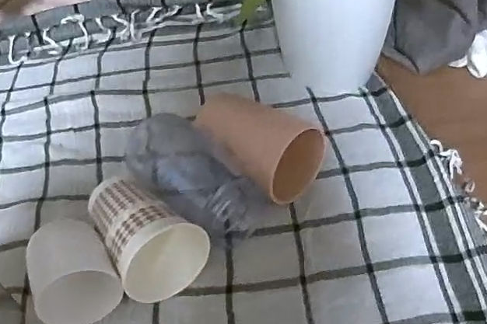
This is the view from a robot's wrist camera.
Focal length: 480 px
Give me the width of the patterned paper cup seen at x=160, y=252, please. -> 59 millimeters
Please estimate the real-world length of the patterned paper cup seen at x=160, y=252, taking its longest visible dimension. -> 99 millimeters
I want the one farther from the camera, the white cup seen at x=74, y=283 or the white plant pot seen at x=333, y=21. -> the white plant pot
